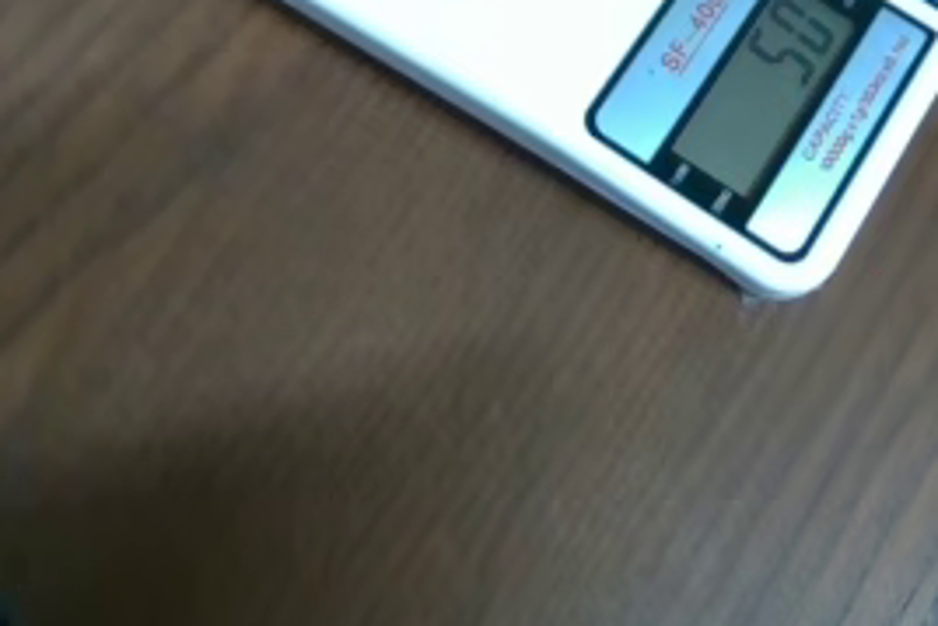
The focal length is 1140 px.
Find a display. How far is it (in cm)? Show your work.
Location: (782, 64)
Edges: (728, 64), (804, 113)
Span in the image = √((804 - 728)² + (113 - 64)²) = 90 px
True span ≈ 2.0 cm
Depth = focal length × true span / span in the image = 1140 × 2.0 / 90 = 25.3 cm
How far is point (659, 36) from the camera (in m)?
0.249
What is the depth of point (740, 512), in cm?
23.4
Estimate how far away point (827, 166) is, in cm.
24.5
